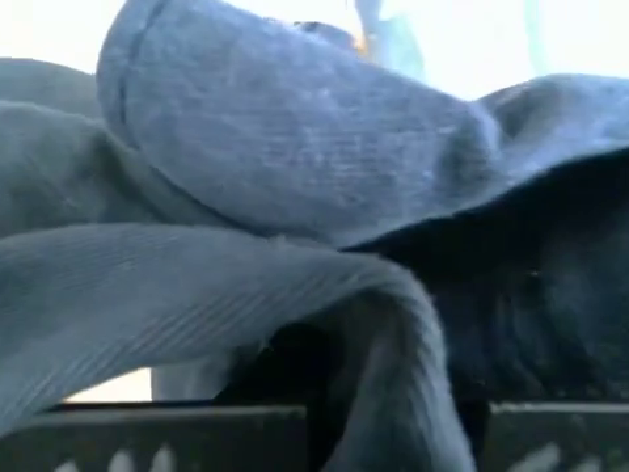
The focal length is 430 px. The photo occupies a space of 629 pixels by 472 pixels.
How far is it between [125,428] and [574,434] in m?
0.038

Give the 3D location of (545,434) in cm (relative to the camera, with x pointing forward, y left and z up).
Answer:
(3.7, -2.0, -1.7)

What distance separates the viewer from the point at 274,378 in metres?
0.063

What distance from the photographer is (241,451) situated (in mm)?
35

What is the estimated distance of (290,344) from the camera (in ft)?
0.245

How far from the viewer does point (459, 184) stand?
0.083 meters

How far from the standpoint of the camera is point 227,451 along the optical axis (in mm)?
35

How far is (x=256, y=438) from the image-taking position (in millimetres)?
35

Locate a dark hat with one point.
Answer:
(298, 144)

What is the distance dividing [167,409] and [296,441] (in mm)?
11

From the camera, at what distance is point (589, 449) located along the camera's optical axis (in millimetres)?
38

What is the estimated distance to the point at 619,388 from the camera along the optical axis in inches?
4.01

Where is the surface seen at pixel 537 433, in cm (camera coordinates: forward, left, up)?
(3.7, -1.9, -1.7)
